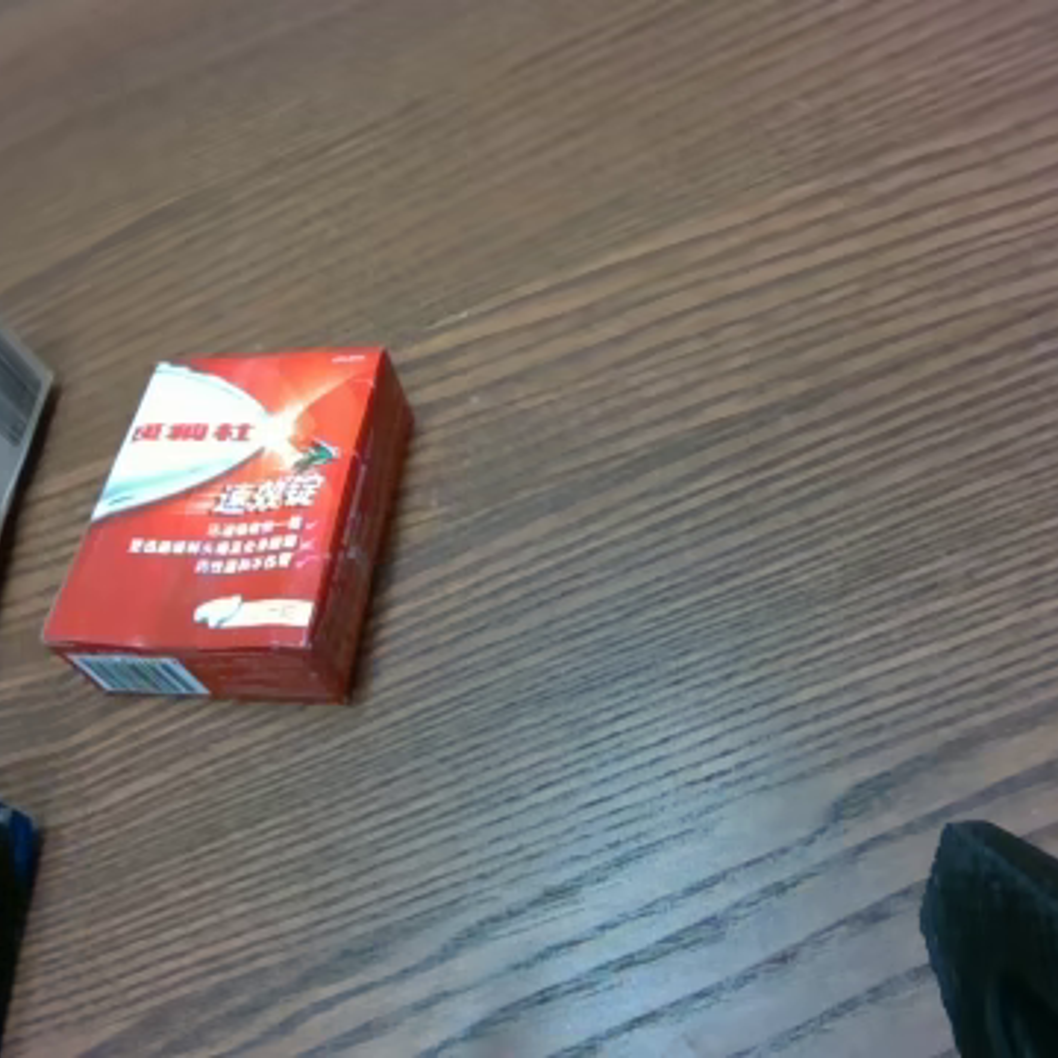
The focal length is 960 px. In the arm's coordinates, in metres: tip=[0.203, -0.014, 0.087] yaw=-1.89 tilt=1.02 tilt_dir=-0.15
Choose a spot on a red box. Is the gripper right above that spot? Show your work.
Red box: at (216, 589)
Going straight down, the gripper lands at: (597, 996)
Gap right in the image ≈ -0.078 m
Gap up in the image ≈ 0.083 m
Image right, in the arm's axes = (cos(yaw), sin(yaw)) = (cos(-1.89), sin(-1.89)) = (-0.314, -0.949)
Image up, in the arm's axes = (-sin(yaw), cos(yaw)) = (0.949, -0.314)
Move = gap right × image right + gap up × image up = -0.078 × (-0.314, -0.949) + 0.083 × (0.949, -0.314) = (0.103, 0.048) m
New position = tip + move = (0.203, -0.014) + (0.103, 0.048) = (0.306, 0.034) m
Distance to move = √(0.103² + 0.048²) = 0.114 m
Lined up (within 0.02 m)? 0.114 ≥ 0.02, so no
